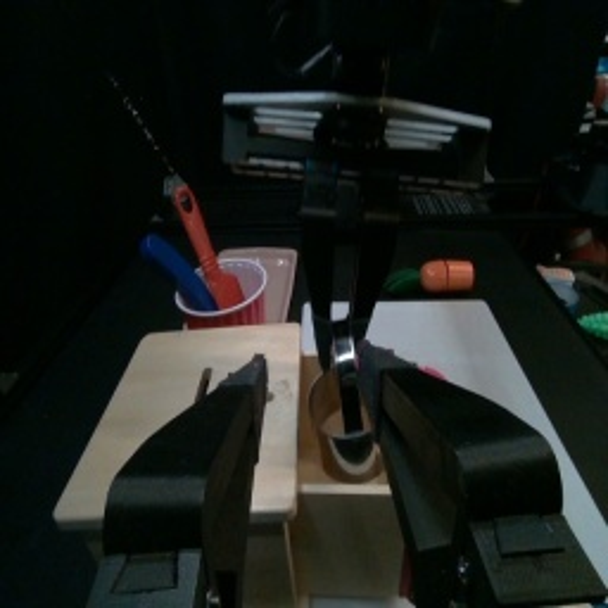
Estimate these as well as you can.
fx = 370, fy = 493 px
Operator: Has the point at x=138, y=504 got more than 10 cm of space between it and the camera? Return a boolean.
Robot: false
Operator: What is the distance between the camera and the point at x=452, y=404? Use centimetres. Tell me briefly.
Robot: 9.1 cm from the camera.
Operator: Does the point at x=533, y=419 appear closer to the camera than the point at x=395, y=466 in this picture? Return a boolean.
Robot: false
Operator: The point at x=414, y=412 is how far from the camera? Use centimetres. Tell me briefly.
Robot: I'd say 9.4 cm.
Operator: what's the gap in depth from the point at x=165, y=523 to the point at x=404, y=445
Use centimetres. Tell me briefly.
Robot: by 4.8 cm
